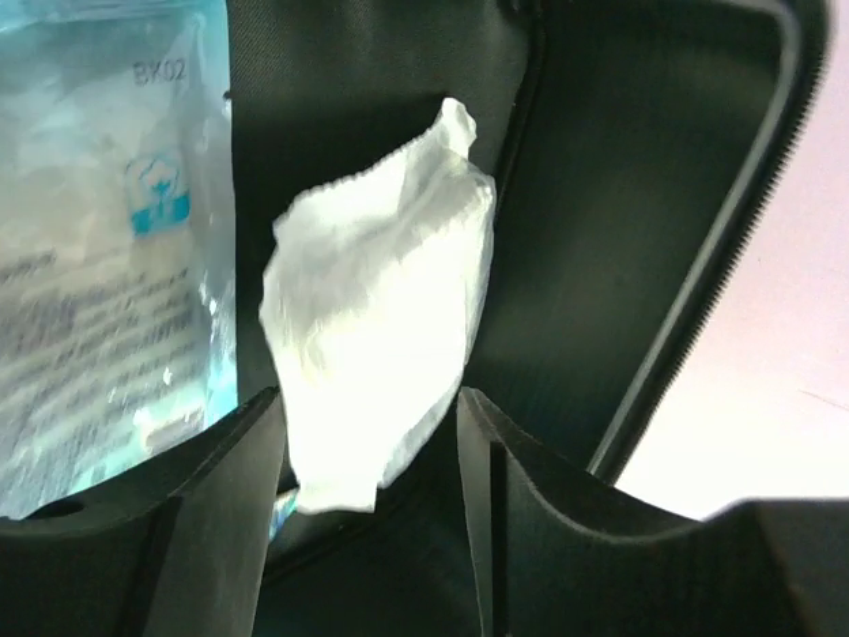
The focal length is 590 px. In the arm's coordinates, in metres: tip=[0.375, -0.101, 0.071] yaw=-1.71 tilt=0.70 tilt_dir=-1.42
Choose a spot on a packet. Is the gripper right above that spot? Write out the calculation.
Packet: pixel (27, 193)
Where the gripper would land: (348, 380)
Gap right in the picture: about -0.052 m
Gap up in the picture: about 0.065 m
Picture right, in the arm's axes = (cos(yaw), sin(yaw)) = (cos(-1.71), sin(-1.71)) = (-0.139, -0.990)
Picture up, in the arm's axes = (-sin(yaw), cos(yaw)) = (0.990, -0.139)
Move = gap right * picture right + gap up * picture up = -0.052 * (-0.139, -0.990) + 0.065 * (0.990, -0.139) = (0.072, 0.042) m
Goal = tip + move = (0.375, -0.101) + (0.072, 0.042) = (0.447, -0.059) m
Length of the move = sqrt(0.072^2 + 0.042^2) = 0.083 m
Lined up (within 0.02 m)? 0.083 >= 0.02, so no
